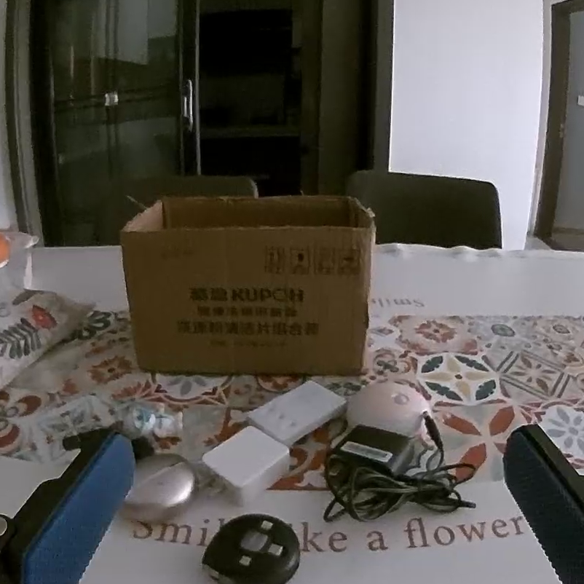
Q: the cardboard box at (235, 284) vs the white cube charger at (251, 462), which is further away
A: cardboard box
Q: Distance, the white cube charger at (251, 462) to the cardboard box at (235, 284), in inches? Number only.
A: 6.4
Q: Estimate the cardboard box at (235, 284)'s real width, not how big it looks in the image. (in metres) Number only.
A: 0.225
